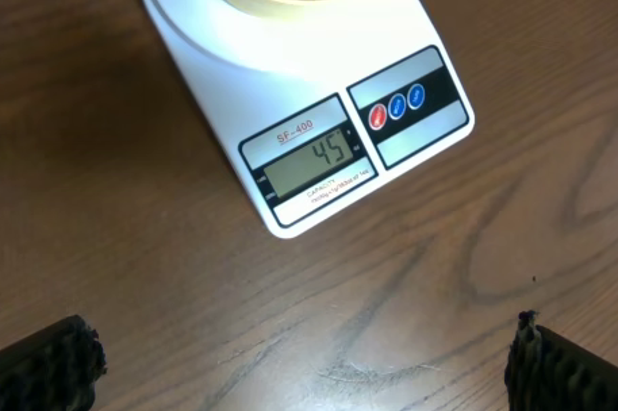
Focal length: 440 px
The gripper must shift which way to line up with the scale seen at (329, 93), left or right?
right
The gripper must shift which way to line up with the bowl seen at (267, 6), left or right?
left
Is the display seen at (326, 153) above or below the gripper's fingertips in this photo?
above
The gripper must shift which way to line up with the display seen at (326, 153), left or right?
right
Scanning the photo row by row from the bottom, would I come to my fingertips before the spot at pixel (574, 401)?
no
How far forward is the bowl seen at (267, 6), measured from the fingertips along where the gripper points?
14.4 centimeters
